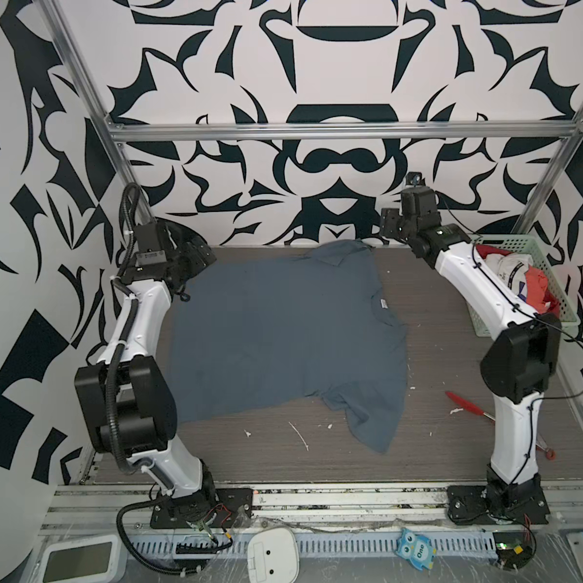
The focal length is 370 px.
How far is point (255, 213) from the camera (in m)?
1.17
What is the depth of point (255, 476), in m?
0.80
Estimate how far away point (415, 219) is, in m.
0.70
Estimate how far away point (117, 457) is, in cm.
39.9
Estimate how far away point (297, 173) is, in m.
1.07
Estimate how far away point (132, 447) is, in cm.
50.3
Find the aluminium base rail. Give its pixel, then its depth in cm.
(73, 507), 76.7 cm
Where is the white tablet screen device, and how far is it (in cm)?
(83, 555), 85.8 cm
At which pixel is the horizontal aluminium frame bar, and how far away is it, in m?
(111, 125), 0.936 m
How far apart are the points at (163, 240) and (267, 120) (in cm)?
45.2
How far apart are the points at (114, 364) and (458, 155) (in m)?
0.98
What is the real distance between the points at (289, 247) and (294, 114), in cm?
45.6
